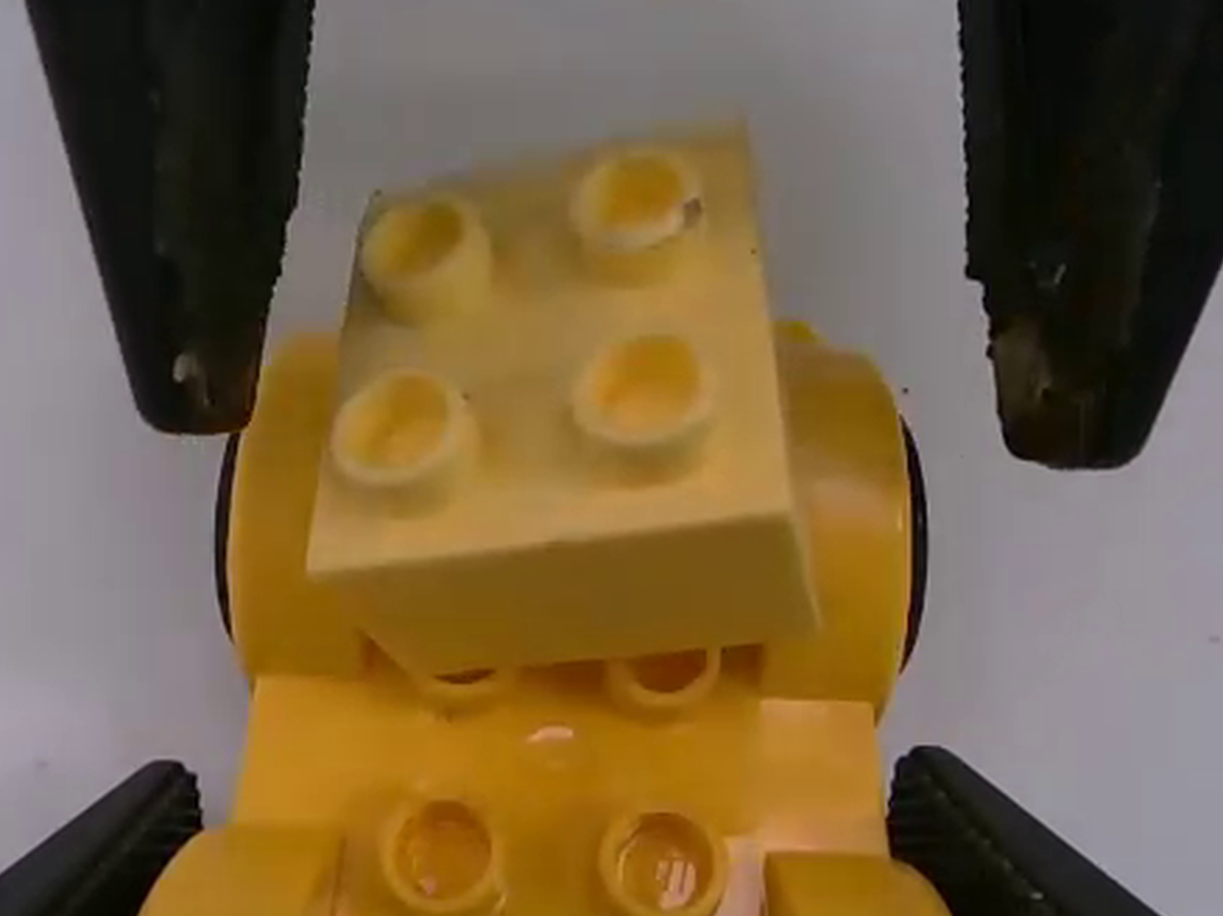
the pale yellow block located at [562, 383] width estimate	0.03 metres.
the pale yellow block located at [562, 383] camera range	0.08 metres.
